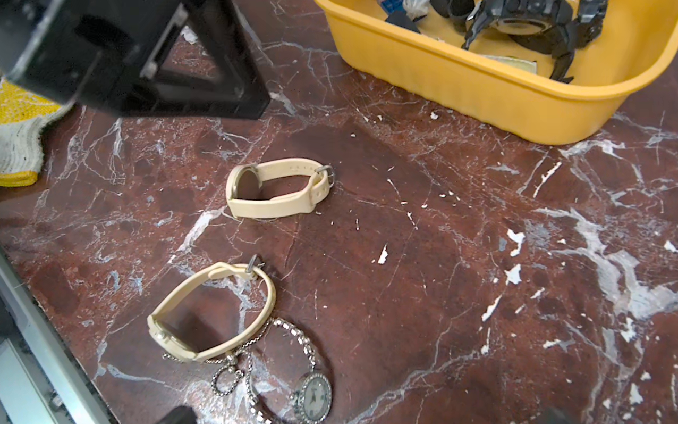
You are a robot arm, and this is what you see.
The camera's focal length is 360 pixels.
A straight line from the spot at pixel (551, 58) to the yellow glove seen at (5, 127) would be 477 mm long.
The vector from the cream watch seen at (269, 210) to the yellow storage box seen at (473, 85) has a length of 158 mm.
In terms of distance to the camera, between the yellow glove seen at (5, 127) and the cream watch seen at (269, 210) the larger belongs to the yellow glove.
In the real scene, the spot at pixel (625, 154) and the silver jewelled watch seen at (314, 395) are separated by 251 mm, point to point.
The camera is separated from the yellow storage box seen at (473, 85) by 231 mm.
Of the silver jewelled watch seen at (314, 395) and the spot at pixel (375, 223), the more remote from the camera is the spot at pixel (375, 223).
Relative to the camera, the spot at pixel (27, 373) sits at a depth of 262 mm.
The depth of the spot at pixel (74, 405) is 246 mm.
